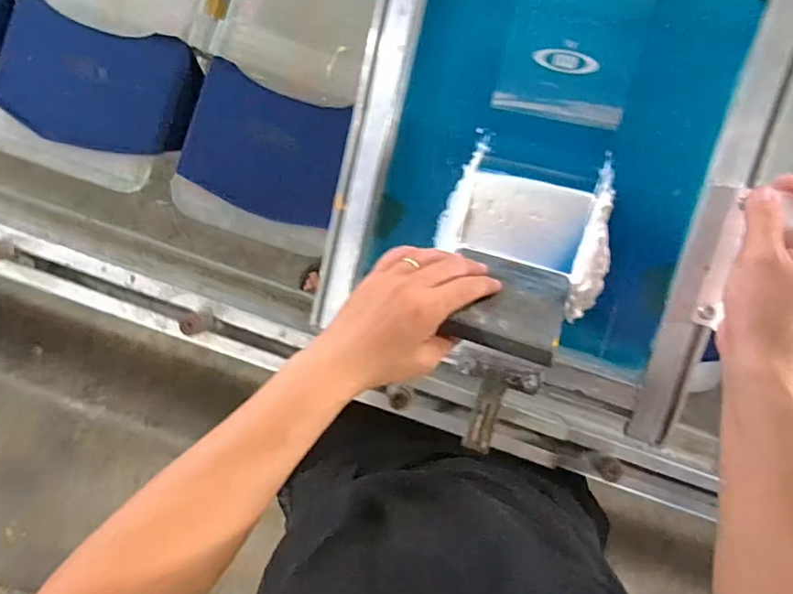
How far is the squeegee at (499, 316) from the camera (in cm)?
45.5
